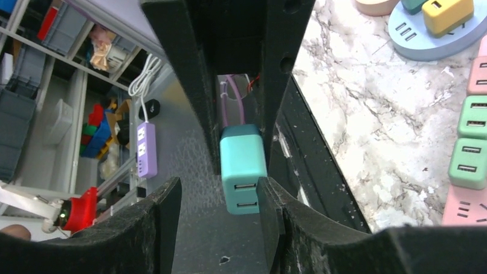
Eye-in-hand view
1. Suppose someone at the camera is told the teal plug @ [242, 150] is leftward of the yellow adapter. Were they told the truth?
yes
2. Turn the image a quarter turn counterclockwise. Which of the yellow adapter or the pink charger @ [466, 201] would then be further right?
the pink charger
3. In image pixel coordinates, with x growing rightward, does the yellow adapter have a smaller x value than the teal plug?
no
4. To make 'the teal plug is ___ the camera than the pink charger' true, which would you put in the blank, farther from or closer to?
closer to
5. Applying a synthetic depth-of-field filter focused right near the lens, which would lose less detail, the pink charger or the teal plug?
the teal plug
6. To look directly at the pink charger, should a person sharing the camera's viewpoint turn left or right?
right
